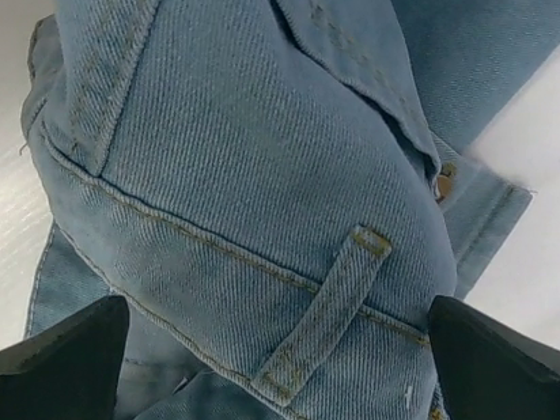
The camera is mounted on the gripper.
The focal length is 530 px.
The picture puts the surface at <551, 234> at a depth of 274 millimeters.
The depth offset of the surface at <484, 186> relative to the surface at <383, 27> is 104 millimeters.
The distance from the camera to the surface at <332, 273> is 135 millimeters.
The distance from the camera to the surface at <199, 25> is 115 millimeters.
